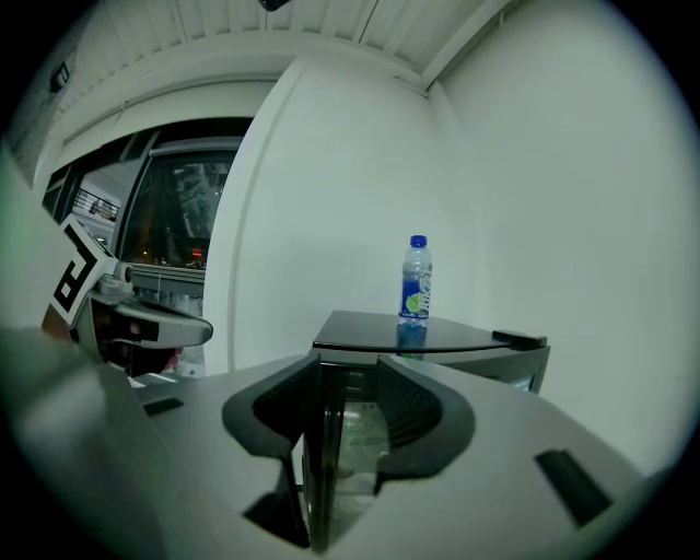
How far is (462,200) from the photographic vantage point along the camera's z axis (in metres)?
0.698

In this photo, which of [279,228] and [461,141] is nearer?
[279,228]

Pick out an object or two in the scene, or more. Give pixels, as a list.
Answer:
- black fridge [438, 335]
- water bottle [413, 278]

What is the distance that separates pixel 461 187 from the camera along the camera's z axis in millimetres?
701

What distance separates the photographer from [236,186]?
1.567 ft

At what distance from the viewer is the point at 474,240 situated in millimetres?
643

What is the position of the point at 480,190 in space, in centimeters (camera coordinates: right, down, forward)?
(62.1, -40.9, 62.3)

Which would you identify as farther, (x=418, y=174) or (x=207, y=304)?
(x=418, y=174)

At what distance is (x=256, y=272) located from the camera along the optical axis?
503 mm

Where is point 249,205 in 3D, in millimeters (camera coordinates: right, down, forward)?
(-359, -251, 507)

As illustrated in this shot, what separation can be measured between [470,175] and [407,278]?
758 millimetres

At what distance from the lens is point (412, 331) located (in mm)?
290

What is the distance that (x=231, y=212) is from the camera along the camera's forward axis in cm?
47.2

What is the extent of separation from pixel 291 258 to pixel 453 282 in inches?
27.91

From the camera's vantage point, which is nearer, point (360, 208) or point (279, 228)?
point (279, 228)

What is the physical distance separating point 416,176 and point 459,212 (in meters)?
0.281

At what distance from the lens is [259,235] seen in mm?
512

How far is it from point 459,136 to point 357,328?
116.3 centimetres
